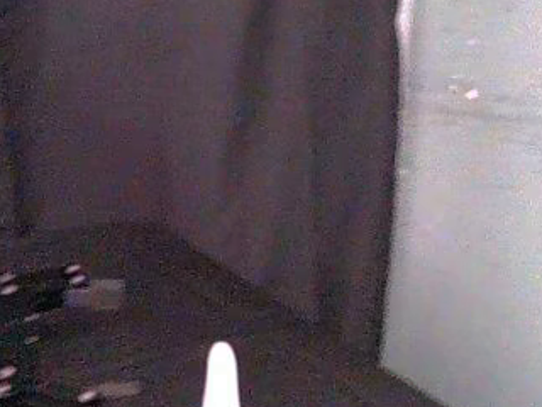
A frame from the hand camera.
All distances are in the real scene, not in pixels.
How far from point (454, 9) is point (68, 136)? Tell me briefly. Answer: Approximately 0.485 metres.
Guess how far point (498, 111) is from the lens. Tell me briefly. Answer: Estimated at 0.795 metres.
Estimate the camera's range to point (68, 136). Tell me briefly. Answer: 0.795 metres, roughly.
